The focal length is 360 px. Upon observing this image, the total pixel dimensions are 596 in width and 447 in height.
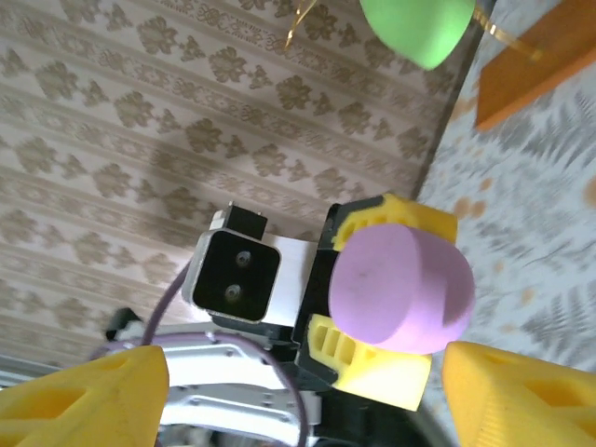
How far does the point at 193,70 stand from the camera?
685mm

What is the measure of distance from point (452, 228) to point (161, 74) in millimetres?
679

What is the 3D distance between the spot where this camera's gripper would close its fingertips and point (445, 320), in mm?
41

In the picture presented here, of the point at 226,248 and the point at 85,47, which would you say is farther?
the point at 85,47

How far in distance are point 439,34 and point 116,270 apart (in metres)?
0.687

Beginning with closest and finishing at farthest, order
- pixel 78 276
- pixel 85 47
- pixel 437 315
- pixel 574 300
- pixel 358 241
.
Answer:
pixel 437 315 → pixel 358 241 → pixel 574 300 → pixel 85 47 → pixel 78 276

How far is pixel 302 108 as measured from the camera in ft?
2.387

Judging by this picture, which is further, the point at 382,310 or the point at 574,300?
the point at 574,300

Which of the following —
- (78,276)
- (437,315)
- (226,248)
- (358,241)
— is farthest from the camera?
(78,276)

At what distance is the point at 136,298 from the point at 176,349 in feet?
1.459

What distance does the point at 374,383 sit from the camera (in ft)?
0.428

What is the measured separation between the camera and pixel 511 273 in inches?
16.92

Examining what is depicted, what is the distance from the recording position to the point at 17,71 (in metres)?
0.638

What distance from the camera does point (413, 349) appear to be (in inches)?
4.25

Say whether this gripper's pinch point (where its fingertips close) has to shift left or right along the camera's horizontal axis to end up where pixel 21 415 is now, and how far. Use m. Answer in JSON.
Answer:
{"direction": "left", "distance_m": 0.051}

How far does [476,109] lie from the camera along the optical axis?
0.615 m

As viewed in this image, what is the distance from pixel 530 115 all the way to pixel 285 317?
1.523 feet

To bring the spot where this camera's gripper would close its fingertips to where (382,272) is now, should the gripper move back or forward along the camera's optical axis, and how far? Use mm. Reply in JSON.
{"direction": "forward", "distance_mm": 20}

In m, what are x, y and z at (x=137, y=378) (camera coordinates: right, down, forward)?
(-0.036, 0.034, 0.079)

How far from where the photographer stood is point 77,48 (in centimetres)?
64.7

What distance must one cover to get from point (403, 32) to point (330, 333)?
33.9 cm

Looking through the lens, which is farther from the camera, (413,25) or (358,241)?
(413,25)

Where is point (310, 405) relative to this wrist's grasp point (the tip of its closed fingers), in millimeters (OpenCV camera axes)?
(11, 194, 363)

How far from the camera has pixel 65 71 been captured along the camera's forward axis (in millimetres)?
650

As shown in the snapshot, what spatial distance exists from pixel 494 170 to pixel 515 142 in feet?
0.150

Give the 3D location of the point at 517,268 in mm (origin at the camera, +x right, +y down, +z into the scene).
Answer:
(254, 53, 423)

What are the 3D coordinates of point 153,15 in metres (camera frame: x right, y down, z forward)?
(-0.270, -0.380, 0.657)
